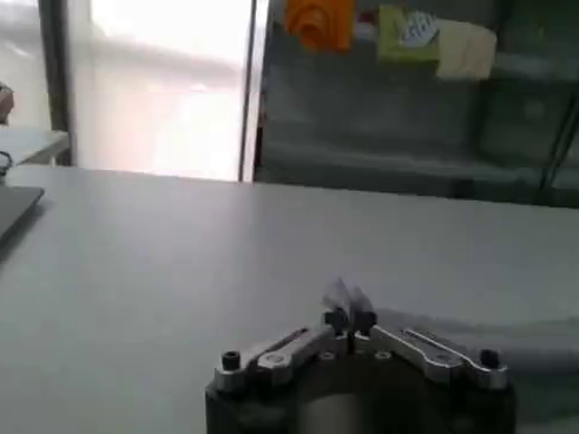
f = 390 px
Where along the depth axis is pixel (54, 315), counting from the camera, in m? No need to be exact. -> Relative to the camera, pixel (54, 315) sits at a depth of 0.28 m.
What's the camera's distance to pixel (566, 21), in m? No need to be exact. -> The distance between the lens and pixel (566, 21) is 1.14 m.
How far does pixel (406, 27) lie from the point of view of this shot, in m? No need to be exact. -> Measured from the camera, pixel (406, 27) is 1.06 m away.
What's the z-distance of pixel (185, 232) from the camera, in m? No need to be exact. -> From the lens, pixel (185, 232) is about 0.42 m away.
Figure out whether pixel (164, 412) or pixel (469, 265) is nearer the camera. -> The nearer to the camera, of pixel (469, 265) and pixel (164, 412), is pixel (164, 412).
camera to pixel (347, 273) distance pls
[m] No need to be exact. -> Looking through the camera, pixel (347, 273) is about 0.38 m away.
